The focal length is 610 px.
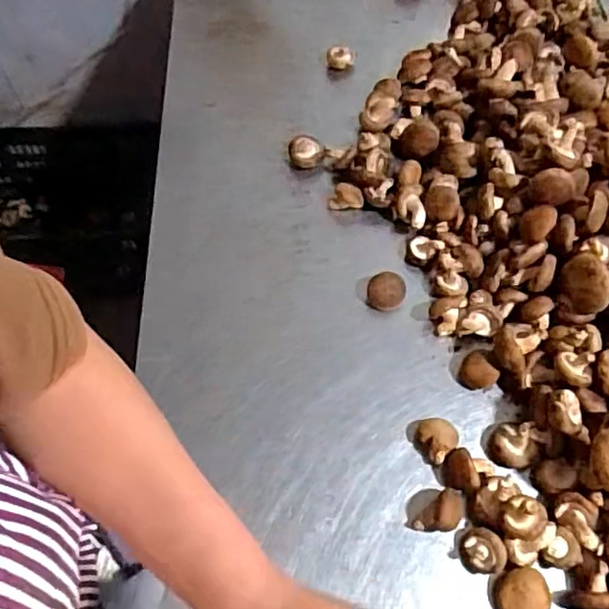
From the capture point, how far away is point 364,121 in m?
0.913

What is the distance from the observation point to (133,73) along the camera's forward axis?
146.2cm

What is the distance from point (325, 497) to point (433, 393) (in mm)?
177

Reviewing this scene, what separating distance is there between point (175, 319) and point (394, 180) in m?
0.361

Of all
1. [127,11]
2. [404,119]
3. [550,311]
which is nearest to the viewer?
[550,311]

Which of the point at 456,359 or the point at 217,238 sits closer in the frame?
the point at 456,359

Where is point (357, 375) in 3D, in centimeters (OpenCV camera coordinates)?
(6.8, 8.6, 73.2)

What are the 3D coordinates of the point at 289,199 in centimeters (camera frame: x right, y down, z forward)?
(-1.6, -14.8, 86.6)

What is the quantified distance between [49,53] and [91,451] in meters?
1.307

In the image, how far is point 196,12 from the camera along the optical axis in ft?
3.501

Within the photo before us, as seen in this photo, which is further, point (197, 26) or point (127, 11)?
point (127, 11)

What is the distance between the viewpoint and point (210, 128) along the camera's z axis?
91.7 centimetres

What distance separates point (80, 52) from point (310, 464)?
1.159m

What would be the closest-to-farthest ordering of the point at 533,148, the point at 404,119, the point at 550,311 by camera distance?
the point at 550,311 → the point at 533,148 → the point at 404,119

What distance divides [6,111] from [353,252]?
1088 mm

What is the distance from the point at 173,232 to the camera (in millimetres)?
844

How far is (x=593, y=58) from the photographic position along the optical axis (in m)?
0.884

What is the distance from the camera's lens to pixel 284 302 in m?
0.801

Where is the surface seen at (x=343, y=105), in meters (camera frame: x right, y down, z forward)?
(0.066, -0.306, 0.939)

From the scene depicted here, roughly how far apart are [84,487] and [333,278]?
1.632 ft

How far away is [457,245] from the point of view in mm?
772

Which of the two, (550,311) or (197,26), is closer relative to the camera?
(550,311)

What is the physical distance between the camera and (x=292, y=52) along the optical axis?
102.8cm
